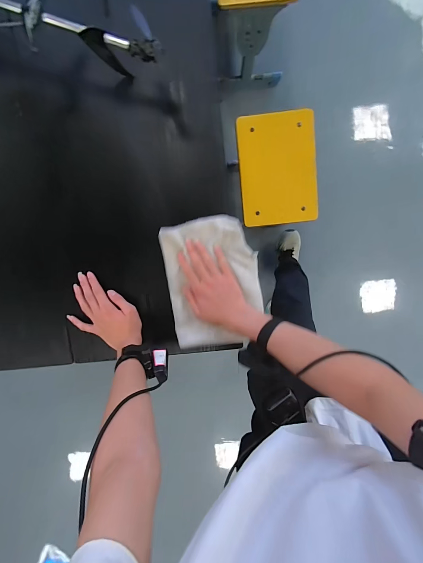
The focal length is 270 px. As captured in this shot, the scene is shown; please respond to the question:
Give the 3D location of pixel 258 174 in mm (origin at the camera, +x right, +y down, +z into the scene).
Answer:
(149, -341, 849)

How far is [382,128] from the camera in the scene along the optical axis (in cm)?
119.5

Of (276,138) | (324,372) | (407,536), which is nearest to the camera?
(407,536)

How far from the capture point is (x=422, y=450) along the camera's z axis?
9.36 inches

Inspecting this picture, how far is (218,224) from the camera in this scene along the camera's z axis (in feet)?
1.70

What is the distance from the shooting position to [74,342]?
0.58 meters

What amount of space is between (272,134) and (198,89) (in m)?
0.40

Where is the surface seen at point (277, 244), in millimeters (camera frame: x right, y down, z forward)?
(300, -169, 1222)

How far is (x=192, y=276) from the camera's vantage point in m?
0.53

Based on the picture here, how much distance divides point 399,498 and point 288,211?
2.502 ft

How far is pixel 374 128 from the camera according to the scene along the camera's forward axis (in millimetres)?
1186

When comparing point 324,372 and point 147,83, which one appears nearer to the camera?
point 324,372

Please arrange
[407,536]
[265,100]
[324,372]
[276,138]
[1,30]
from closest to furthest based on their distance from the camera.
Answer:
[407,536]
[324,372]
[1,30]
[276,138]
[265,100]

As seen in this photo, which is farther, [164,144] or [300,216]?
[300,216]

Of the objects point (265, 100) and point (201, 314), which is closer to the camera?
point (201, 314)

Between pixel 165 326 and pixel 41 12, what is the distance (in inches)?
21.13

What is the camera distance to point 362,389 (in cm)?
31.3

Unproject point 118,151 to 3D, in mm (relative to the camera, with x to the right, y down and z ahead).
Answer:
(-182, -256, 525)

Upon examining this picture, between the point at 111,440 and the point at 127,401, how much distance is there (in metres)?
0.06

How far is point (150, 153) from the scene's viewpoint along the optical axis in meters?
0.51

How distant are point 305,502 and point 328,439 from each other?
0.484 feet

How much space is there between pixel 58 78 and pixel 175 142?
9.47 inches

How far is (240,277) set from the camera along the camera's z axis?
1.778 feet
